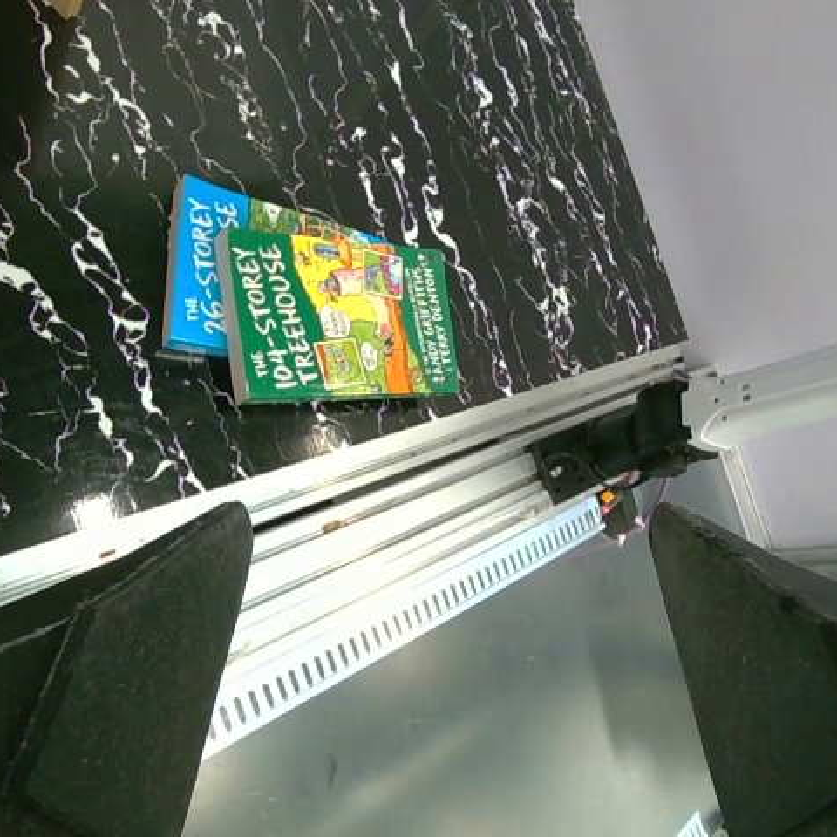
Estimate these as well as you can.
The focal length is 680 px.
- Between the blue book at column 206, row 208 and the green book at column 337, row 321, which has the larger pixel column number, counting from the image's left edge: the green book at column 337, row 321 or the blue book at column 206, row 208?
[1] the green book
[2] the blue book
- [1]
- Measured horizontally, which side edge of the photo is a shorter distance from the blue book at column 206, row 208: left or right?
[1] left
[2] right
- [1]
